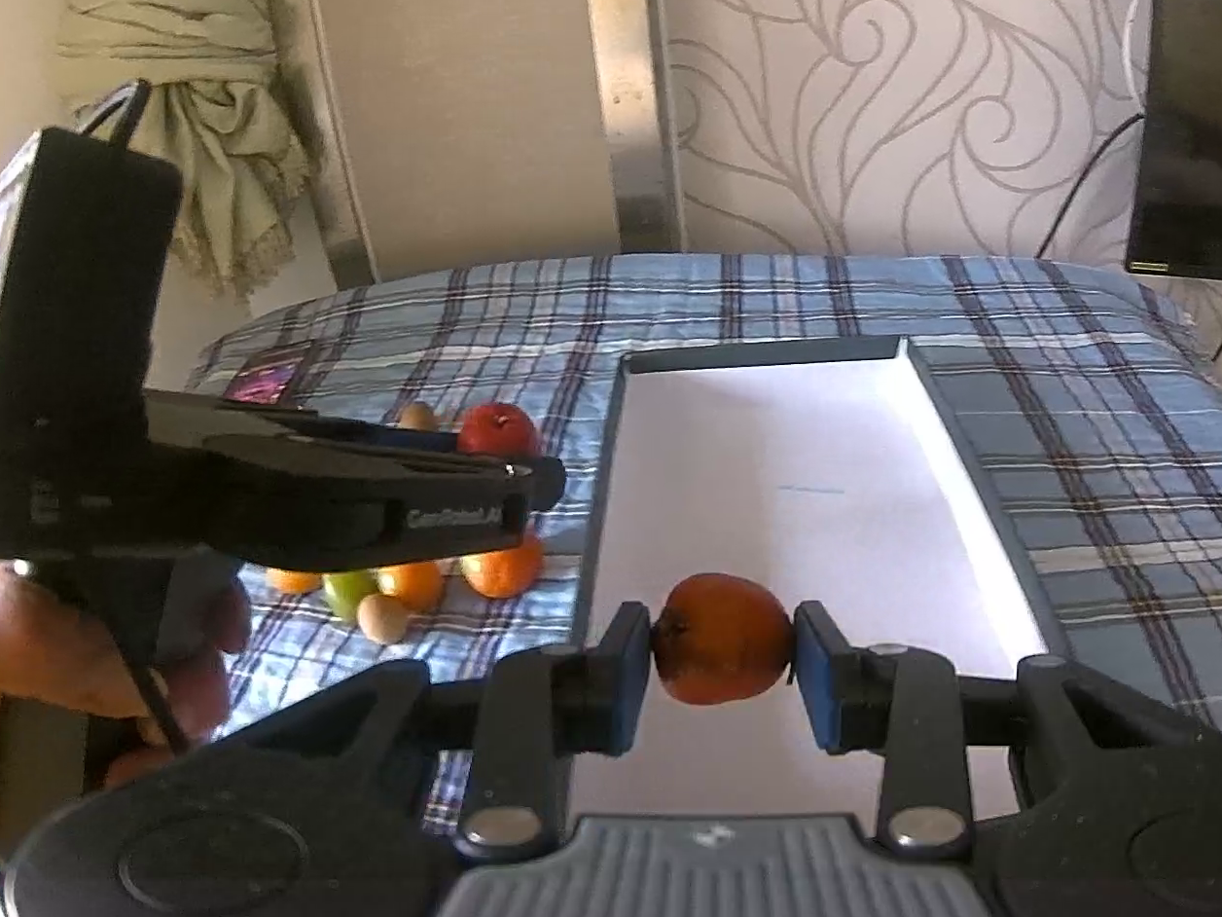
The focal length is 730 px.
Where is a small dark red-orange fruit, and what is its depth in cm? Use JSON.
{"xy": [718, 636], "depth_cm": 13.1}
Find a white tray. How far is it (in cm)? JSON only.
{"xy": [821, 482], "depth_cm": 37.1}
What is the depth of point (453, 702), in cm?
8.2
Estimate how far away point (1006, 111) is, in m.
0.62
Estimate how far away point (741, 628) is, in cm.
13.2
